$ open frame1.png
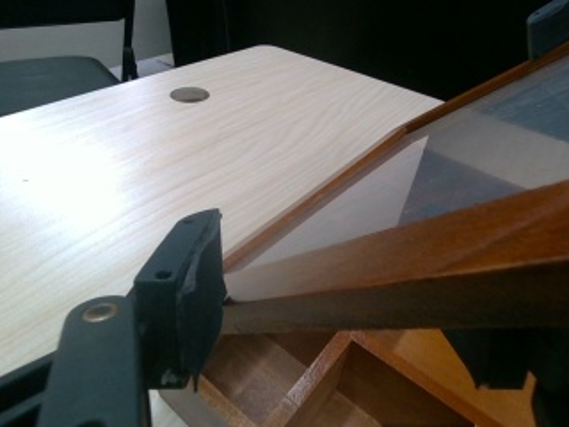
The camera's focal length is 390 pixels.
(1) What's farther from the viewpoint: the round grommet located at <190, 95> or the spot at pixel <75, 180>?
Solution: the round grommet located at <190, 95>
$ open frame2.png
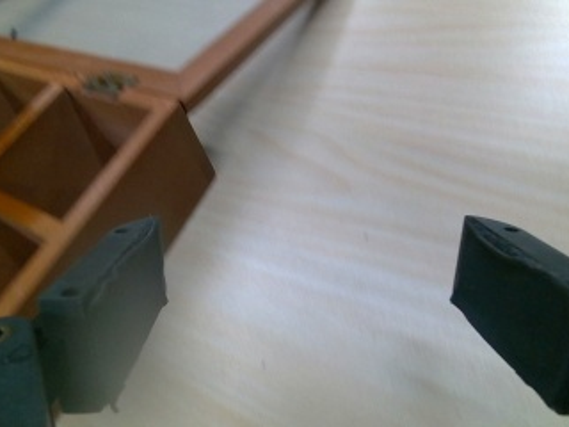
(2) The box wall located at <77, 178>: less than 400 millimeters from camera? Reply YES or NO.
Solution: YES
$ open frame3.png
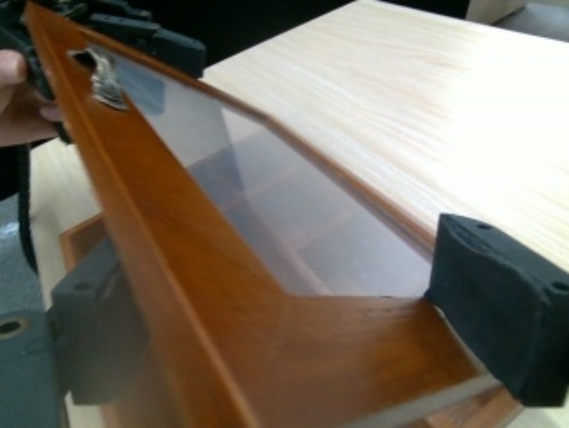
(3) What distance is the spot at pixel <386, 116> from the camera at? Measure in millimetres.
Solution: ~416 millimeters
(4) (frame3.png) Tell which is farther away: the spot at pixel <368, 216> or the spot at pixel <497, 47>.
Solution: the spot at pixel <497, 47>
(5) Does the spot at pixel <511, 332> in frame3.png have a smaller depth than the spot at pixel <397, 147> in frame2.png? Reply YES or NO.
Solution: YES
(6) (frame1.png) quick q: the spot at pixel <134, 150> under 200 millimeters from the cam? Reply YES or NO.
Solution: NO
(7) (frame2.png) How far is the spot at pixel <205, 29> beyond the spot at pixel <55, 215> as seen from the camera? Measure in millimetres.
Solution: ~84 millimeters
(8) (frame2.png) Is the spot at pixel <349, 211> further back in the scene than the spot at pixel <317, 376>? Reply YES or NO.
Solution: YES
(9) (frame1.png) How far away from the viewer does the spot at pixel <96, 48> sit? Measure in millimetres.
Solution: ~1520 millimeters
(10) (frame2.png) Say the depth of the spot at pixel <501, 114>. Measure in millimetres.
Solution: ~187 millimeters
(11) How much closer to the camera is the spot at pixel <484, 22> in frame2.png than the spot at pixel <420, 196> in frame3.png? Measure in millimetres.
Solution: 105 millimeters
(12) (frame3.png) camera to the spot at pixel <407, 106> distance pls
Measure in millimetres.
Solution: ~423 millimeters
